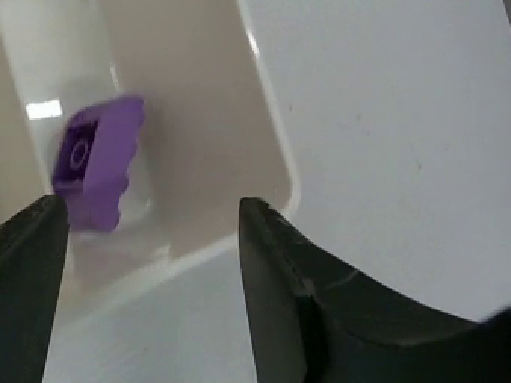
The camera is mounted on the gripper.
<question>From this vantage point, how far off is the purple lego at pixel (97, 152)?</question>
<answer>approximately 0.250 m</answer>
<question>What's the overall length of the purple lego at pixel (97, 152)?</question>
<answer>approximately 0.057 m</answer>
